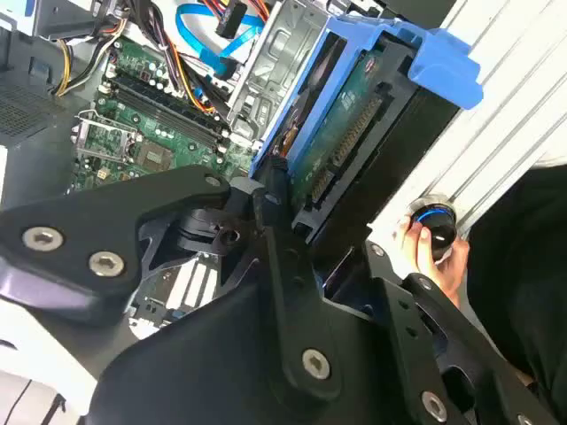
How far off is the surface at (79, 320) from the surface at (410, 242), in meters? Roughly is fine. 0.48 m
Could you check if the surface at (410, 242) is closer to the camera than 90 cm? yes
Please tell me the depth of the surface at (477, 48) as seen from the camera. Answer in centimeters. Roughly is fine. 40 cm
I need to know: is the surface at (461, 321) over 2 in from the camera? yes
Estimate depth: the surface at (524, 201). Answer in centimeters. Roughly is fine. 58 cm
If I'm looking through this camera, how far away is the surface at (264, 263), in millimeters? 85 mm
